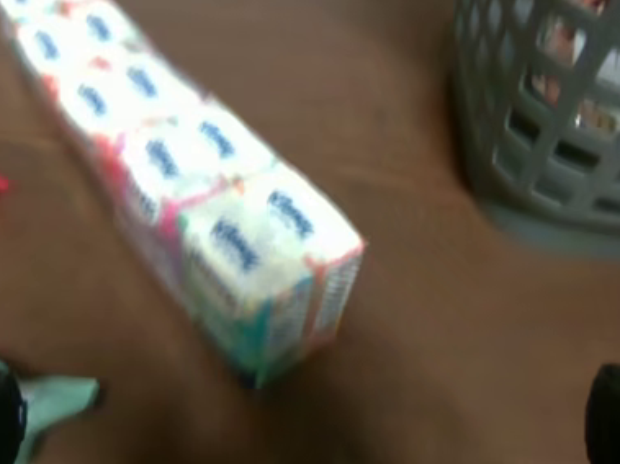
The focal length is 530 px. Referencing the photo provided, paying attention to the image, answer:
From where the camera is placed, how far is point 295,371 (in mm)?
239

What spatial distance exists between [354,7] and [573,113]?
0.287m

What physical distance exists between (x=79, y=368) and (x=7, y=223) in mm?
97

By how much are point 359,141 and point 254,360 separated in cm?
18.6

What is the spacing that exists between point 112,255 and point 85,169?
2.63 inches

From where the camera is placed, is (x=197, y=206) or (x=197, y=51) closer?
(x=197, y=206)

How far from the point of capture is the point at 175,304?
0.252m

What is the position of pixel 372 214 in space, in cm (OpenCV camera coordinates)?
(3.5, -1.0, 30.5)

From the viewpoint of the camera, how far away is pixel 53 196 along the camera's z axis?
284 mm

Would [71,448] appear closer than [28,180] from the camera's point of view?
Yes

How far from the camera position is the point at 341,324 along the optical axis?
257 mm

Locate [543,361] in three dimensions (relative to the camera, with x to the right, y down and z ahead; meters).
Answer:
(0.109, 0.061, 0.259)

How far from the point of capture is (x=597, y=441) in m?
0.094

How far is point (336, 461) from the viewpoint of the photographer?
218 mm

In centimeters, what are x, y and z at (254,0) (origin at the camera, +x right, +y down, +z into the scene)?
(-4.8, -19.8, 44.3)

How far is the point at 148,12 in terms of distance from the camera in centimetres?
41.4

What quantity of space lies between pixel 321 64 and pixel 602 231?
220 mm

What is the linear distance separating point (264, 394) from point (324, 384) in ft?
0.089

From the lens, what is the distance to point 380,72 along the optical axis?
1.298 feet

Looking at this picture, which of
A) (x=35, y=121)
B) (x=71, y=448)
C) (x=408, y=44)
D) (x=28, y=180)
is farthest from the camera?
(x=408, y=44)

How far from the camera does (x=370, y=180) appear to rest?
0.322 m

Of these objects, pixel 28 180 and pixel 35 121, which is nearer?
pixel 28 180

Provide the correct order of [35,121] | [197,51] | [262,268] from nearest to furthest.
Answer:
[262,268], [35,121], [197,51]
